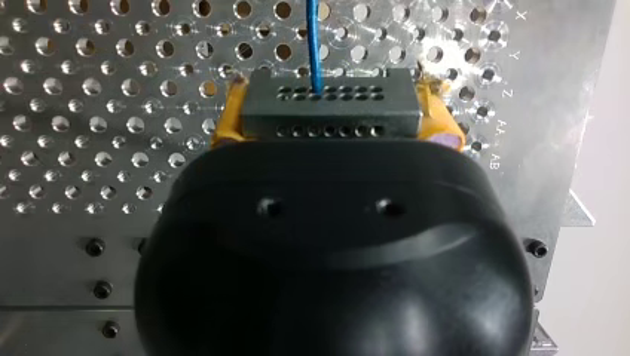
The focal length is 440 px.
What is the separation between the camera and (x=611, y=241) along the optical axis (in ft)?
1.025

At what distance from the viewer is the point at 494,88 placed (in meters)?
0.246

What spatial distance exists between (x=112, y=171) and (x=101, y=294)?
84 millimetres

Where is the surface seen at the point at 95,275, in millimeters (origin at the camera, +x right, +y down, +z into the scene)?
(-135, 57, 277)

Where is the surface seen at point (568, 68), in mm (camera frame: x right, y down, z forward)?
(139, -62, 244)

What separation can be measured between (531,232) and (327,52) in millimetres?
169

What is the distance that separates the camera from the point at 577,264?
32.1cm

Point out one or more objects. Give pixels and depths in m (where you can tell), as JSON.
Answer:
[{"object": "blue cable", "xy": [315, 45]}, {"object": "dark connector", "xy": [327, 123], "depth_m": 0.117}]

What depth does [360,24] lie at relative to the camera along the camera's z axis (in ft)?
0.755

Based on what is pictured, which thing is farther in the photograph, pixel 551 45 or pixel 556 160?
pixel 556 160

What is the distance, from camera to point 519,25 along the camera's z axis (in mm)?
234

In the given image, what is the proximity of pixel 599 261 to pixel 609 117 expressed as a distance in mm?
111

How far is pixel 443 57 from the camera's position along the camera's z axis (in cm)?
23.8

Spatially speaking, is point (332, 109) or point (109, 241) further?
point (109, 241)

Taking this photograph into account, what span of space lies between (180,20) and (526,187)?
0.713 ft

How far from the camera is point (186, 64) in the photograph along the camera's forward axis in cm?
23.4

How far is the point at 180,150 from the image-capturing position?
0.250 metres

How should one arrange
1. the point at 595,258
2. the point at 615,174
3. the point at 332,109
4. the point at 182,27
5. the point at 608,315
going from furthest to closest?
the point at 608,315, the point at 595,258, the point at 615,174, the point at 182,27, the point at 332,109
